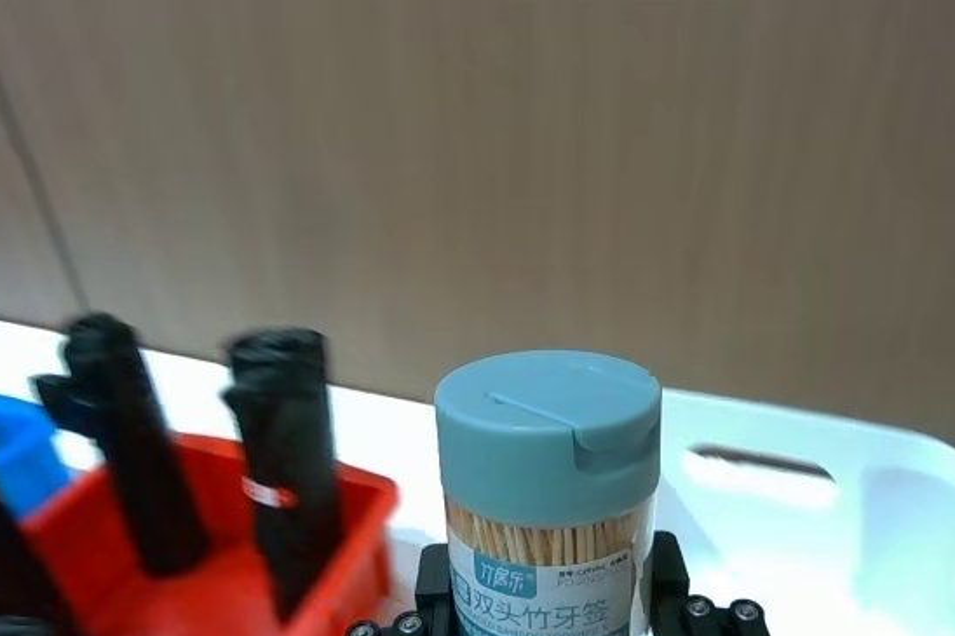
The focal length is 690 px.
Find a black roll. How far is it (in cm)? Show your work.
Position in the image: (276, 396)
Edges: (247, 477), (334, 468)
Apparent size = sqrt((334 - 247)^2 + (477 - 468)^2) = 87 px
Actual size ≈ 4.1 cm
Distance from the camera = focal length * actual size / apparent size = 690 * 4.1 / 87 = 32.5 cm
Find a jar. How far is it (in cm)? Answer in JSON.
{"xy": [549, 434], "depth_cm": 11.8}
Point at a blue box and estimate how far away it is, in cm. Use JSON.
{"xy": [20, 460], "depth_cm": 40.2}
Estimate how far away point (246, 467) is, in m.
0.333
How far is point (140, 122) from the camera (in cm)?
50.1
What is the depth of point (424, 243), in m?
0.482
